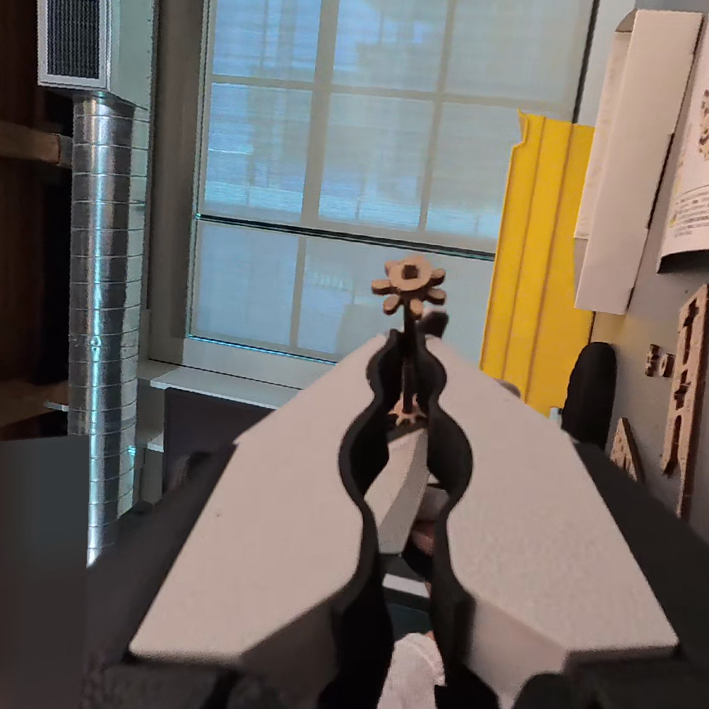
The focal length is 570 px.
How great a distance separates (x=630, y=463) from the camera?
0.254 metres

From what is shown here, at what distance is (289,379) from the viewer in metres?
3.351

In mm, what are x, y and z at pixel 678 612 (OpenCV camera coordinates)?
(39, 31, 63)

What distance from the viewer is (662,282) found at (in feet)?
0.881

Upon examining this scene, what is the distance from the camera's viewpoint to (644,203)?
32.5 cm

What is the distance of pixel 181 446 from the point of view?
6.092 feet

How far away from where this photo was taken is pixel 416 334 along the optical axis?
12.7cm

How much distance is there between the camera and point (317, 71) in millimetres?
3151

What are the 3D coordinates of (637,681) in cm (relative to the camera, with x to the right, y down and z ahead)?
(3.1, 3.5, 5.7)

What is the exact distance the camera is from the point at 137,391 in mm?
3277

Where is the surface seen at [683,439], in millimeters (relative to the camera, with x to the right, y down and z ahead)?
(114, 30, 184)

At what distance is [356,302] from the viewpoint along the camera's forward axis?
3.248 m
